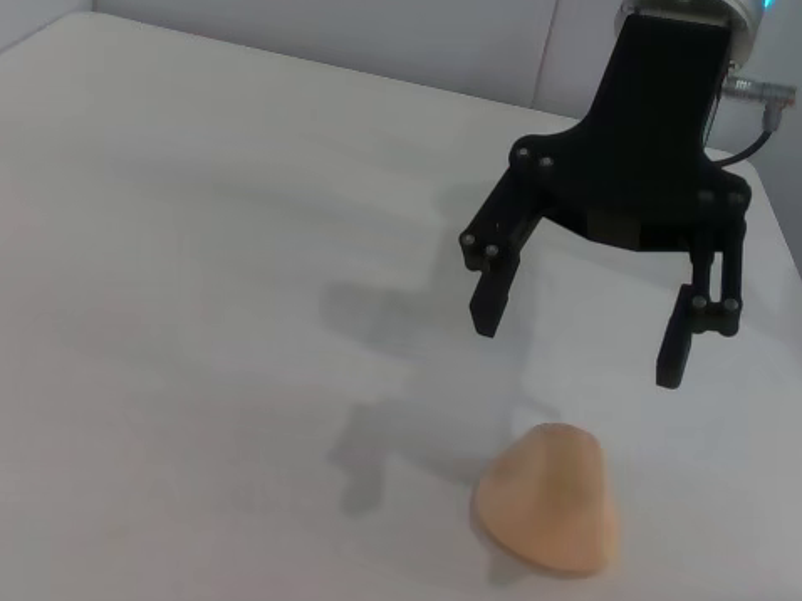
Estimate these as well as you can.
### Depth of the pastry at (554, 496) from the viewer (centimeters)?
41.7 cm

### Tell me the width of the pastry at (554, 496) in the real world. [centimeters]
5.8 cm

